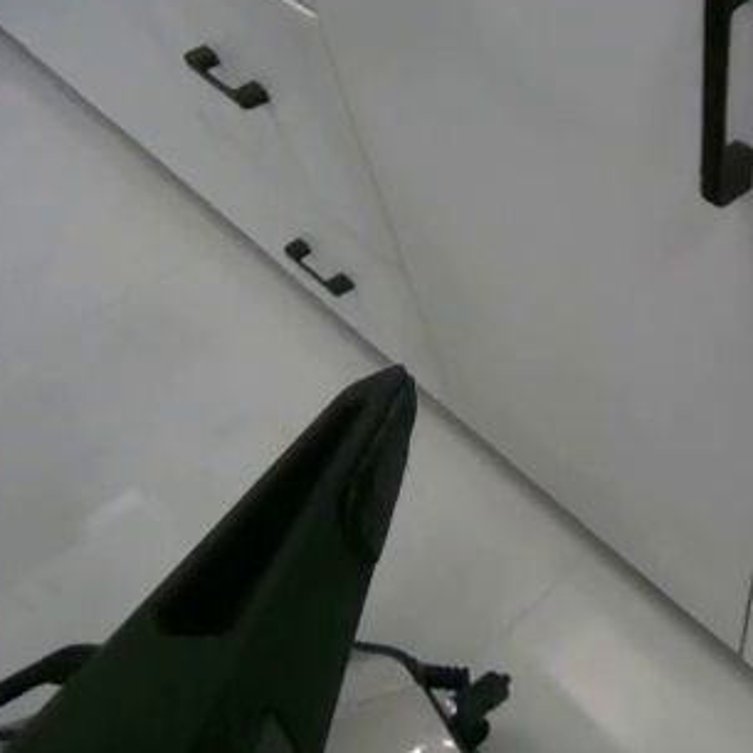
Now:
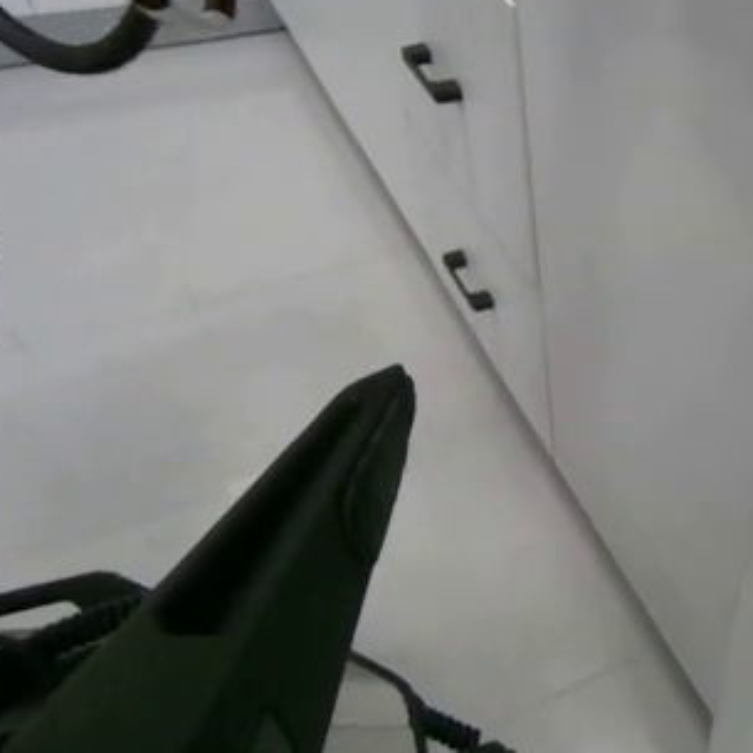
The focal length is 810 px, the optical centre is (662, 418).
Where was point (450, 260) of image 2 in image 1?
[292, 250]
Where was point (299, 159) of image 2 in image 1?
[65, 166]
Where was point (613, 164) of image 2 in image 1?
[462, 158]
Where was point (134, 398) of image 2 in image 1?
out of view
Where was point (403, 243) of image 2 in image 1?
[226, 240]
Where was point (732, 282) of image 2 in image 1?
[604, 252]
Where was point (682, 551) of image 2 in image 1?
[604, 469]
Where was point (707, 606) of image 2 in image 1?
[637, 507]
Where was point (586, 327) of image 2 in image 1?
[464, 297]
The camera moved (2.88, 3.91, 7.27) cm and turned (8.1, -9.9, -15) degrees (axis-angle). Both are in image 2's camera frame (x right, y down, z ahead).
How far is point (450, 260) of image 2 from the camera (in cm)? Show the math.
Match in image 1: (292, 250)
Lens distortion: small
With the camera's turn undone = (292, 250) rotated by (-8.1, 9.9, 15) degrees = (492, 307)
Parallax in y = 307 - 260 = 47 px
Pixels from centre = 307 - 418 = -111 px
Depth = (focal length * move down - pixels from centre * move ahead) / parallax = (810 * 3.91 - (-111) * 7.27) / 47 = (3167.1 - (-806.97)) / 47 = 3974.07 / 47 = 84.6 cm
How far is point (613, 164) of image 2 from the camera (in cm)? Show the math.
Match in image 1: (462, 158)
Lens distortion: small
With the camera's turn undone = (462, 158) rotated by (-8.1, 9.9, 15) degrees = (664, 260)
Parallax in y = 260 - 164 = 96 px
Pixels from centre = 260 - 418 = -158 px
Depth = (focal length * move down - pixels from centre * move ahead) / parallax = (810 * 3.91 - (-158) * 7.27) / 96 = (3167.1 - (-1148.66)) / 96 = 4315.76 / 96 = 45.0 cm
